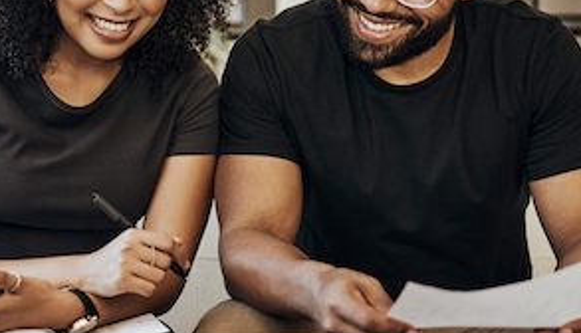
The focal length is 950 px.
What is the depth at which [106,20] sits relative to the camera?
53.7 inches

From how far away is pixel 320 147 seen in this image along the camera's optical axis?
143cm

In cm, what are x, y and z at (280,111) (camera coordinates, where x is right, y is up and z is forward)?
(-2, 8, 145)

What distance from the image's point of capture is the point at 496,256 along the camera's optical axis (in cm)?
147

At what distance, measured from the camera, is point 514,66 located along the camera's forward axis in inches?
57.6

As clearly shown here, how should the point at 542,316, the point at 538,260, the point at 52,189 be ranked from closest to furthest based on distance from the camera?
the point at 542,316
the point at 52,189
the point at 538,260

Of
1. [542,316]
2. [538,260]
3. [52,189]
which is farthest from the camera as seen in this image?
[538,260]

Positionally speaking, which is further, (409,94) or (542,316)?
(409,94)

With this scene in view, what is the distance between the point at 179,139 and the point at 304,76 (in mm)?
214

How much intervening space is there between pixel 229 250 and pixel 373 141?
11.3 inches

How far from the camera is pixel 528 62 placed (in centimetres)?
147

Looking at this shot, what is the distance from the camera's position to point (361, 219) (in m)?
1.42

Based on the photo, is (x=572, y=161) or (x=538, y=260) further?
(x=538, y=260)

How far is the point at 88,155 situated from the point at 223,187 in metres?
0.21

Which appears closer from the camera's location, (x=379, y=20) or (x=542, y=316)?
(x=542, y=316)

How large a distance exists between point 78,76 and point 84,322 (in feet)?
1.32

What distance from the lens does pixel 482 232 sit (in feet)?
4.76

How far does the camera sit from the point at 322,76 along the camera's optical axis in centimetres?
146

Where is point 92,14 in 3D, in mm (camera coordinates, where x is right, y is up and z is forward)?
(-291, 222, 1370)

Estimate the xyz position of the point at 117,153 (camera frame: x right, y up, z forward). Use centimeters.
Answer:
(-26, 2, 140)

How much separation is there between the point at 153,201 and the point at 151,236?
21cm

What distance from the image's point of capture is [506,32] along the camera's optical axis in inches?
59.0

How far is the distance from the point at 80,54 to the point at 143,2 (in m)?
0.15
